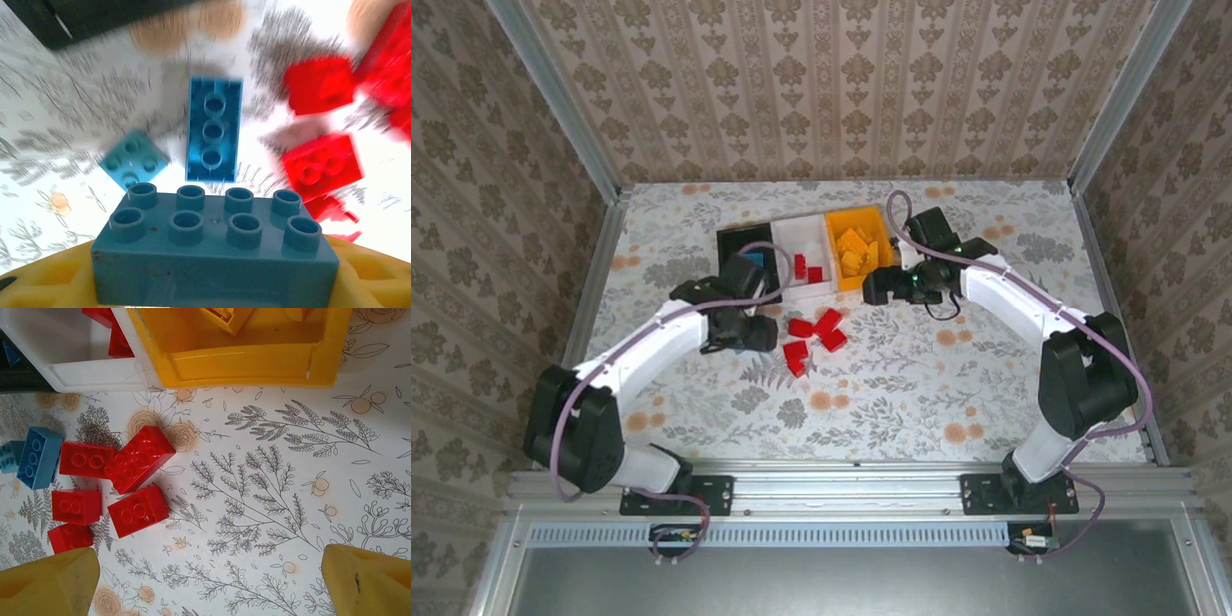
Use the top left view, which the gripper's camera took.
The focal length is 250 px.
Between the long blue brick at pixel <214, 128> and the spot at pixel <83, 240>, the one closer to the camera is the long blue brick at pixel <214, 128>.
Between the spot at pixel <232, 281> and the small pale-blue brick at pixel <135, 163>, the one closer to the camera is the spot at pixel <232, 281>.
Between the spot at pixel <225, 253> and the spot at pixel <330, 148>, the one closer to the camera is the spot at pixel <225, 253>.
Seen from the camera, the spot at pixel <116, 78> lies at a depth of 7 in.
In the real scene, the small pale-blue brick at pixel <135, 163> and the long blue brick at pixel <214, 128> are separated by 2 in, point to point.
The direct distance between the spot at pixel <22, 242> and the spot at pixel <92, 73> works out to 5 in.
